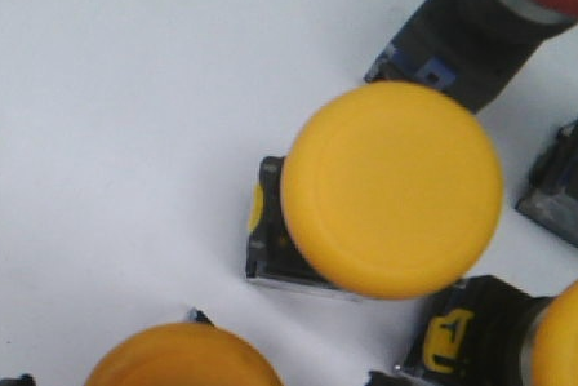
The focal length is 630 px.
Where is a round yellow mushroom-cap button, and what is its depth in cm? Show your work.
Location: (391, 180)
Opposite edges: (295, 142), (490, 239)
Size in pixels = sqrt((490 - 295)^2 + (239 - 142)^2) = 218 px
Actual size ≈ 3.8 cm
Distance from the camera = focal length * actual size / size in pixels = 630 * 3.8 / 218 = 11.0 cm
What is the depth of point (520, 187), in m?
0.19
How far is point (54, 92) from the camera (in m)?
0.19
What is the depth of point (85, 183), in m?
0.18
